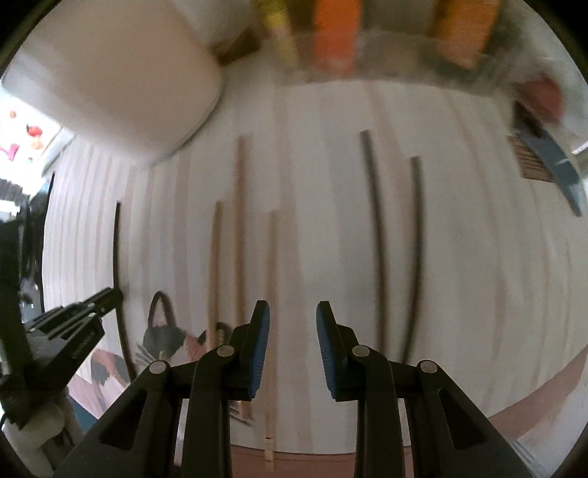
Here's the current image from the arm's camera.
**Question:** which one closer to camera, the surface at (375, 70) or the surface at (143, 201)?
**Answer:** The surface at (375, 70), it seems.

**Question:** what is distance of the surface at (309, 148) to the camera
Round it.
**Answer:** 0.15m from the camera.

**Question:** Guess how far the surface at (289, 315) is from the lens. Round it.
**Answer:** Around 0.15m.

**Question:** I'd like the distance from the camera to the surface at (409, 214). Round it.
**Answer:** It's roughly 0.14m from the lens.

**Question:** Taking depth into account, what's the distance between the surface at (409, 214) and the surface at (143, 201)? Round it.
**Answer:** approx 0.22m

